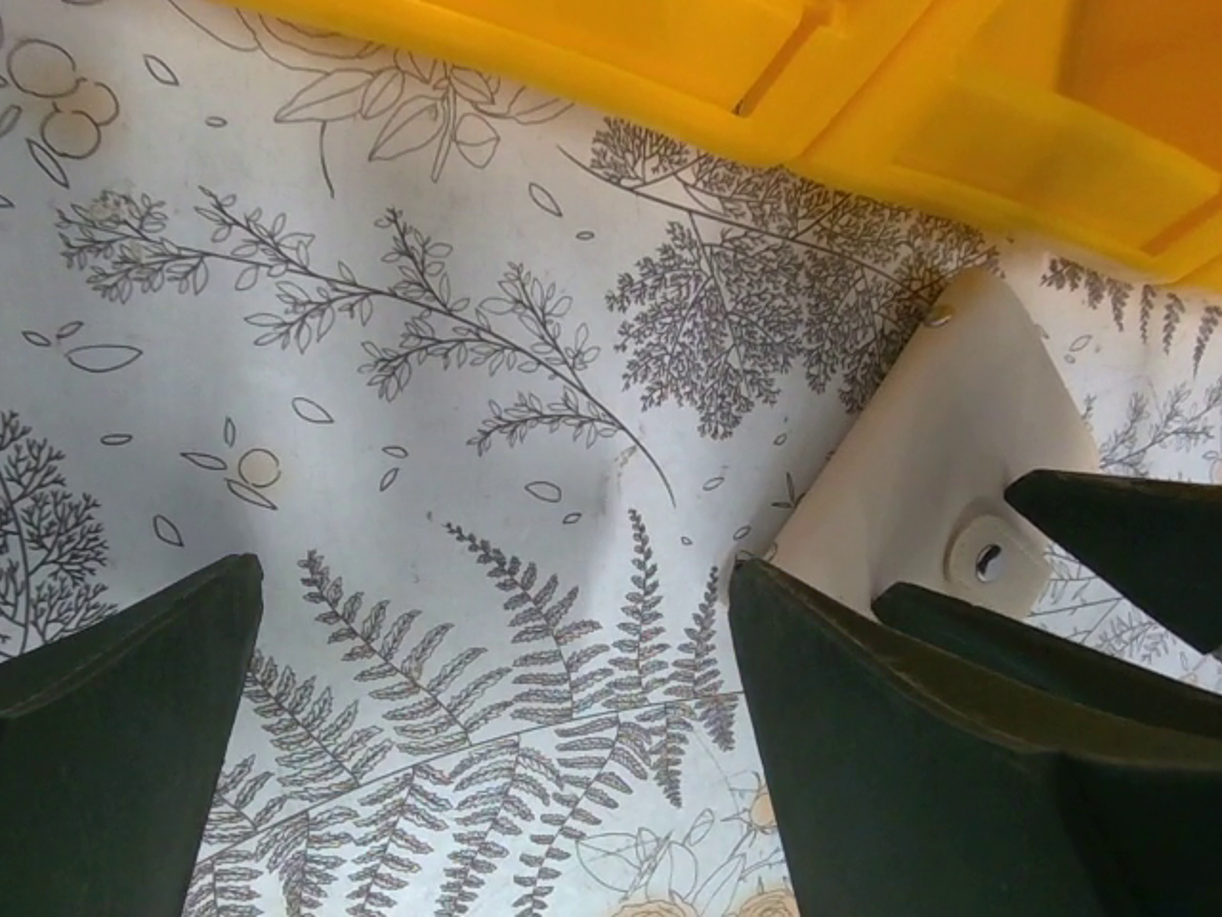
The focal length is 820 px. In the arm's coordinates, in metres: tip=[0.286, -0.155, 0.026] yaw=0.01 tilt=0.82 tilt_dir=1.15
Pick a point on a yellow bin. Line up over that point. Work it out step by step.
Yellow bin: at (1096, 123)
Where the gripper would land: (456, 546)
Gap right in the image ~ 0.114 m
Gap up in the image ~ 0.083 m
Image right, in the arm's axes = (cos(yaw), sin(yaw)) = (cos(0.01), sin(0.01)) = (1.000, 0.010)
Image up, in the arm's axes = (-sin(yaw), cos(yaw)) = (-0.010, 1.000)
Move = gap right * image right + gap up * image up = 0.114 * (1.000, 0.010) + 0.083 * (-0.010, 1.000) = (0.113, 0.084) m
New position = tip + move = (0.286, -0.155) + (0.113, 0.084) = (0.399, -0.071) m
Distance to move = sqrt(0.113**2 + 0.084**2) = 0.141 m
Lined up already (within 0.02 m)? 0.141 >= 0.02, so no
